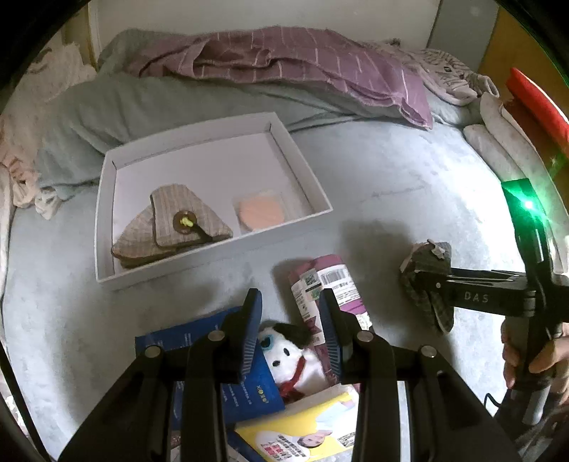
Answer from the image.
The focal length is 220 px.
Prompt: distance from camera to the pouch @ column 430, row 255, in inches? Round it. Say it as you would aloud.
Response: Eight inches.

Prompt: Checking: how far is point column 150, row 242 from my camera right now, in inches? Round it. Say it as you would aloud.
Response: Seven inches.

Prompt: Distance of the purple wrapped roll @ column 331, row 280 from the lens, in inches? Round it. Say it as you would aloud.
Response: Seven inches.

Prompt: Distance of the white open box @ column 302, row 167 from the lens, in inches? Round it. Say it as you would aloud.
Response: Ten inches.

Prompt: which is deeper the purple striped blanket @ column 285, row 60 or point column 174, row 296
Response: The purple striped blanket @ column 285, row 60.

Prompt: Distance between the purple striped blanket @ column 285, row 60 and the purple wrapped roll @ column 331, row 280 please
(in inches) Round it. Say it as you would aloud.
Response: Thirteen inches.

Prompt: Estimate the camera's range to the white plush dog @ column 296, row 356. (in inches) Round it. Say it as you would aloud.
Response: Six inches.

